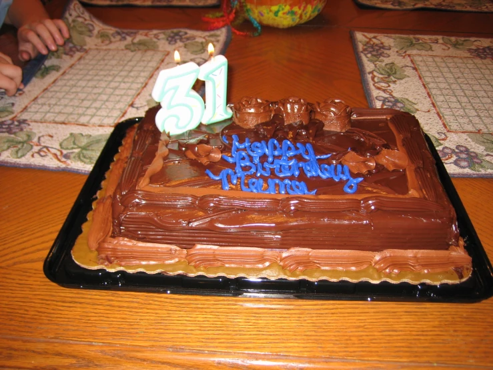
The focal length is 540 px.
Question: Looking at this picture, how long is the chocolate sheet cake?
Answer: 31.0 centimeters

